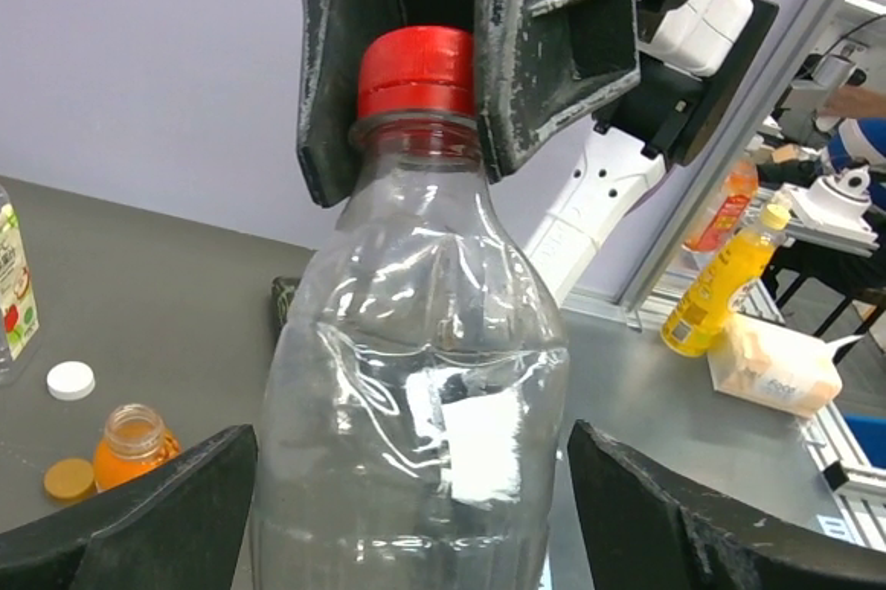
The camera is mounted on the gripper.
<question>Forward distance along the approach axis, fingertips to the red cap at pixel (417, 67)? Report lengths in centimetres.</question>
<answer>Approx. 3 cm</answer>
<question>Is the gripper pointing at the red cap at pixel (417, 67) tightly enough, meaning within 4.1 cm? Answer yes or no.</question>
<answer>No</answer>
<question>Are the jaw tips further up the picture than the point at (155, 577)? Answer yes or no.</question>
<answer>Yes</answer>
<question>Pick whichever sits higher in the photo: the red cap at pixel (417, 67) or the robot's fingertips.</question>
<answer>The red cap at pixel (417, 67)</answer>
